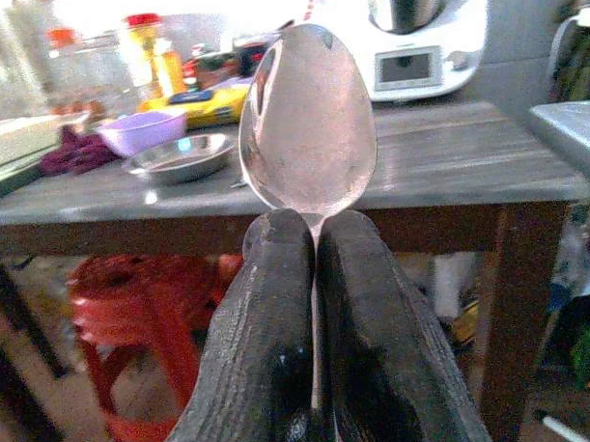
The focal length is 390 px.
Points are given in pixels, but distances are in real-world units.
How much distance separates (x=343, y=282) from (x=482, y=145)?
482 millimetres

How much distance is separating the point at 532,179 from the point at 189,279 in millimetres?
664

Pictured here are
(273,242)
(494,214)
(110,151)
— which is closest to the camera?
(273,242)

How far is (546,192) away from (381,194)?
147mm

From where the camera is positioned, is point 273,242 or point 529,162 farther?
point 529,162

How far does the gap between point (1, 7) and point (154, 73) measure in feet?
1.531

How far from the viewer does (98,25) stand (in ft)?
3.386

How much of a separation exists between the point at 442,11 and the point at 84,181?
0.679 meters

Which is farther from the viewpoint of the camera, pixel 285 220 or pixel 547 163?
pixel 547 163

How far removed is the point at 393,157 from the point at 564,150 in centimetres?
23.5

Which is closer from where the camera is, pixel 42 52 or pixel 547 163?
pixel 547 163

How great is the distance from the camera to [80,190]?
55.8cm

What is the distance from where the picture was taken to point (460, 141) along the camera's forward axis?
504 millimetres

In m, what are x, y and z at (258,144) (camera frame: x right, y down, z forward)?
(-0.011, -0.024, 0.121)

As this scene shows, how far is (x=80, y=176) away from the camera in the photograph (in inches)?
24.56

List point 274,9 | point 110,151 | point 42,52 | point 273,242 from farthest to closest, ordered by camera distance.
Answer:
point 42,52 → point 274,9 → point 110,151 → point 273,242

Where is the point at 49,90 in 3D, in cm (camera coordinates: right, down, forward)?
(-71.4, -38.1, 112.4)

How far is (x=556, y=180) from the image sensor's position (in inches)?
14.68

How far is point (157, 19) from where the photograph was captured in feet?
3.194

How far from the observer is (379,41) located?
0.722 meters

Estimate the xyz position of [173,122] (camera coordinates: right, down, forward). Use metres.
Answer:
(-0.191, -0.156, 0.610)

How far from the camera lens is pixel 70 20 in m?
1.041

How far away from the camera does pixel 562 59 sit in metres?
0.853
